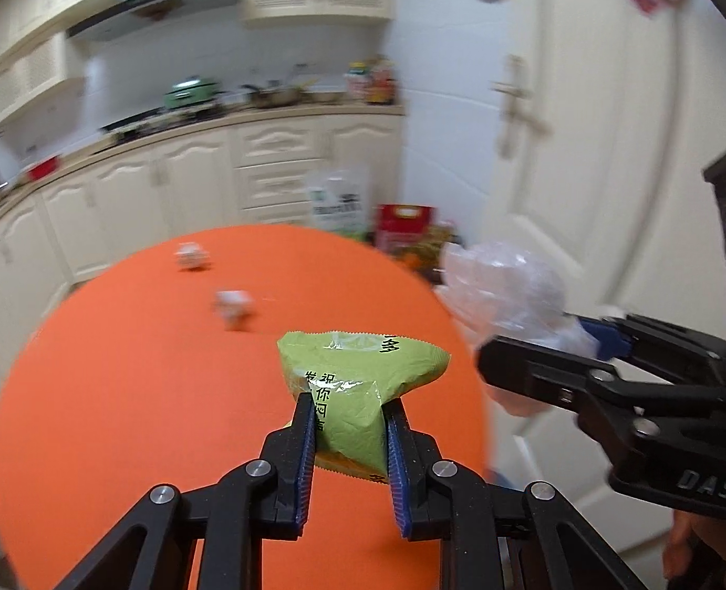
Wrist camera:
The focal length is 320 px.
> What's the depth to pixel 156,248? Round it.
About 0.43 meters.
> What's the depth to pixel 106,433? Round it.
About 0.19 meters.
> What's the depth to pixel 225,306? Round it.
About 0.31 meters.
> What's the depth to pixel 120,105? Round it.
About 1.38 meters.
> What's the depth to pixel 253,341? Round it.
About 0.28 meters.
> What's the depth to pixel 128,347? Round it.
About 0.27 meters.
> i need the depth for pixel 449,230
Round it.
About 1.20 meters.
